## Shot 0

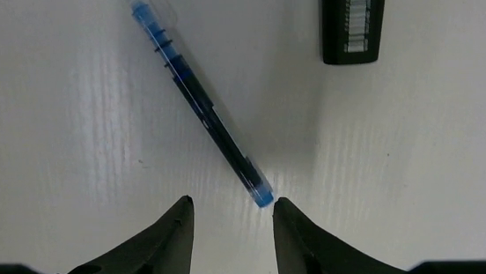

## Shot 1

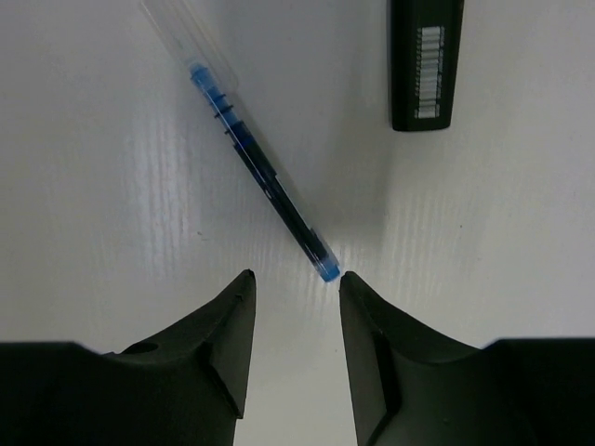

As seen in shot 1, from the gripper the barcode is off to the right.
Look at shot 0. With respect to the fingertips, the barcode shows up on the right side of the frame.
